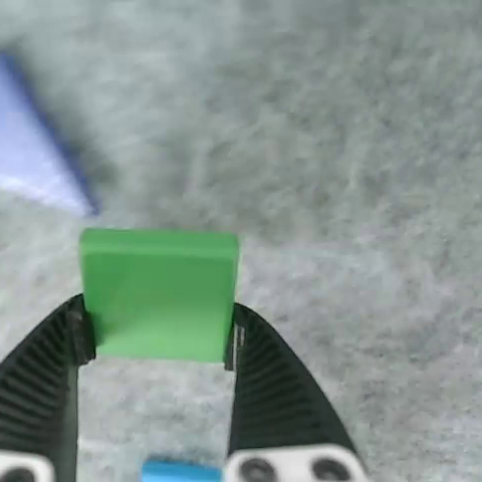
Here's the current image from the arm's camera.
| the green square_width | 3.5 cm. |
